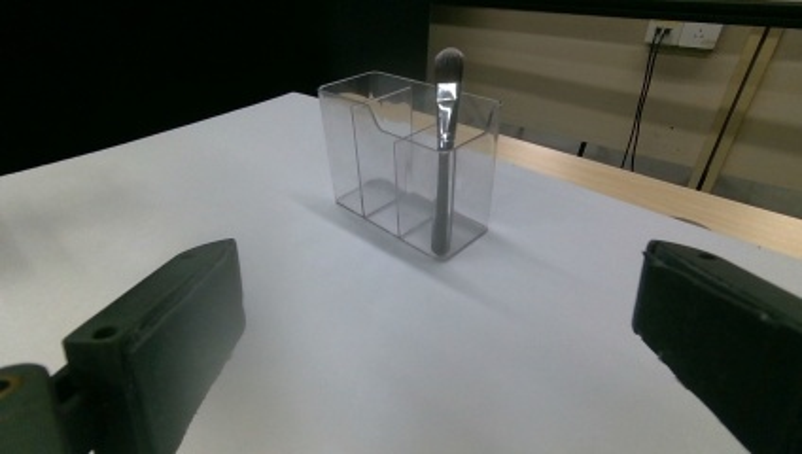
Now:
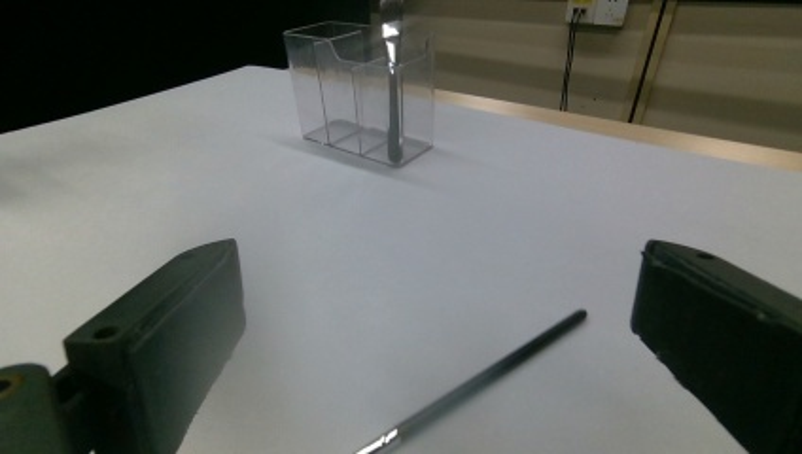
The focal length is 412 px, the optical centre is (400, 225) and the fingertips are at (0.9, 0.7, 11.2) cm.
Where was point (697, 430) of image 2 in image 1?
out of view
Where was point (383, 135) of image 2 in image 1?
[427, 210]
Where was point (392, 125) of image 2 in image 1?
[439, 214]
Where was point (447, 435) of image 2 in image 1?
out of view
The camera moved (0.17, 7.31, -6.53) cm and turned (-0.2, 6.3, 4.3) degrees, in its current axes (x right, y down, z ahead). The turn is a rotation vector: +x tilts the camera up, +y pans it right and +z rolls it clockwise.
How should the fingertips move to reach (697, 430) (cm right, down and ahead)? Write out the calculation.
Match in image 1: out of view, so can't triangulate
Depth ≈ 16.2 cm
Right of the camera = (x - centre x) · depth / focal length = (697 - 400) · 16.2 / 412 = 11.7 cm
Down from the camera = (y - centre y) · depth / focal length = (430 - 225) · 16.2 / 412 = 8.1 cm
From the fingertips = (right, down, depth) - fingertips = (11.7, 8.1, 16.2) - (0.9, 0.7, 11.2) = (10.8, 7.4, 5.0) cm
Between the fingers? no
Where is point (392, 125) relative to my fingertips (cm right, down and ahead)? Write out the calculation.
Match in image 1: (439, 214)
Lens distortion: small
Corrected for the turn = (439, 214) rotated by (0.2, -6.3, -4.3) degrees = (393, 211)
Shift in y = 211 - 125 = 86 px
Pixels from centre = 211 - 225 = -14 px
Depth = (focal length · move down - pixels from centre · move ahead) / shift = (412 · 7.31 - (-14) · (-6.53)) / 86 = (3011.72 - 91.42) / 86 = 2920.3 / 86 = 34.0 cm
Right of the camera = (x - centre x) · depth / focal length = (392 - 400) · 34.0 / 412 = -0.7 cm
Down from the camera = (y - centre y) · depth / focal length = (125 - 225) · 34.0 / 412 = -8.3 cm
From the fingertips = (right, down, depth) - fingertips = (-0.7, -8.3, 34.0) - (0.9, 0.7, 11.2) = (-1.6, -9.0, 22.8) cm
Between the fingers? no
